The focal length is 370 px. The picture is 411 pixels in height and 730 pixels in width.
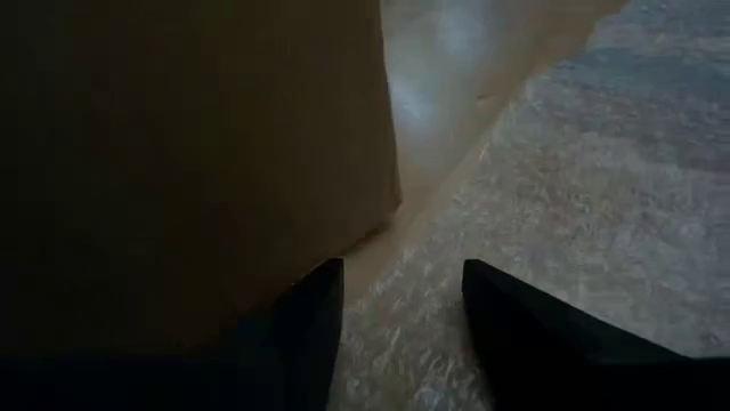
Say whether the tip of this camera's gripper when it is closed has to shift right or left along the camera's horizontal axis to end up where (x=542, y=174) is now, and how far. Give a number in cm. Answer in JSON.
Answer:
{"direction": "right", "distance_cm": 6.1}

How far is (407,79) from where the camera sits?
234mm

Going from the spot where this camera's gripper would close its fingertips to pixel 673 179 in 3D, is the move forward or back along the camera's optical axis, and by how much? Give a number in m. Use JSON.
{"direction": "forward", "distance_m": 0.028}

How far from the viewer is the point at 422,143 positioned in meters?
0.179

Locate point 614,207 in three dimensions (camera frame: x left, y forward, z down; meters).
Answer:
(-0.088, 0.131, -0.001)

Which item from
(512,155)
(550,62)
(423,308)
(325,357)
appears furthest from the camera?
(550,62)

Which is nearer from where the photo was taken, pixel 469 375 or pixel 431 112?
pixel 469 375

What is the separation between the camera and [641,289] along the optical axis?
106mm

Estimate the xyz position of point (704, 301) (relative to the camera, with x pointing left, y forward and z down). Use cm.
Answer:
(-9.3, 10.1, 2.6)

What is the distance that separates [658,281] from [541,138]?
81mm

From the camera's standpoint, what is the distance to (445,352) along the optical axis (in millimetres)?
101

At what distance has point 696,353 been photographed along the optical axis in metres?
0.091

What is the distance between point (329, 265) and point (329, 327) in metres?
0.019

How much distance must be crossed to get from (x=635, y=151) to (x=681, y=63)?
95 millimetres

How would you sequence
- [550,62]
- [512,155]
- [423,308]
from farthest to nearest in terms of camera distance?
[550,62], [512,155], [423,308]

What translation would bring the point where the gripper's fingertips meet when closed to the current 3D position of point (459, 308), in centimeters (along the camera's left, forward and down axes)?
(-1.7, 0.1, 1.1)

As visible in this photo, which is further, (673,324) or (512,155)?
(512,155)

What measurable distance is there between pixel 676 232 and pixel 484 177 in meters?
0.066

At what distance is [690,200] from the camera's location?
129 mm

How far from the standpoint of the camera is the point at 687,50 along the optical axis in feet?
0.690

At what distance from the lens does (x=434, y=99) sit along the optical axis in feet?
0.689

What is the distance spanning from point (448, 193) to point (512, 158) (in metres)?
0.036

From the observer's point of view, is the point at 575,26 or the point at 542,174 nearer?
the point at 542,174

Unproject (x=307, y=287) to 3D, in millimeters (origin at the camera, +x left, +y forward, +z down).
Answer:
(14, 82, 17)

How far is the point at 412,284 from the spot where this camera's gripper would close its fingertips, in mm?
12

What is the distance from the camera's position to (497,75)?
220 mm
